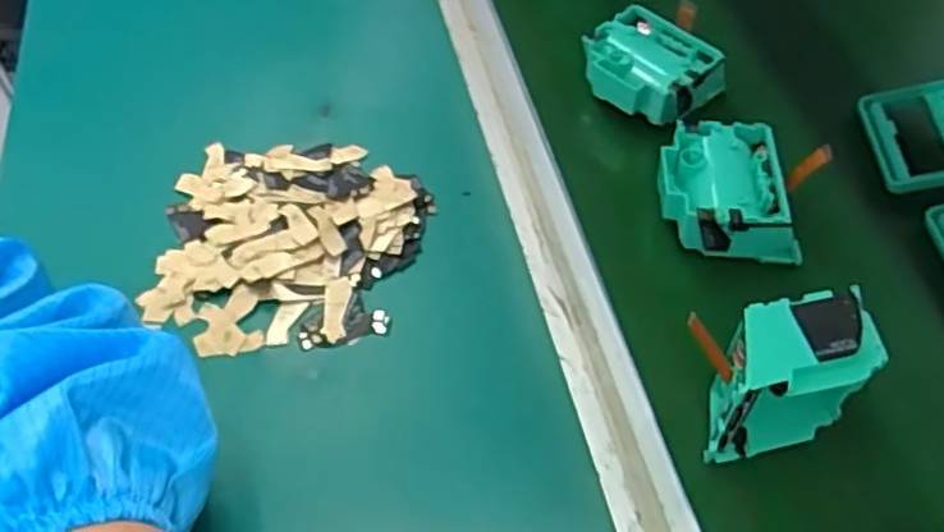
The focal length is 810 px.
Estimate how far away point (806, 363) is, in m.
0.353
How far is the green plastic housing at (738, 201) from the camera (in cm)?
46.4
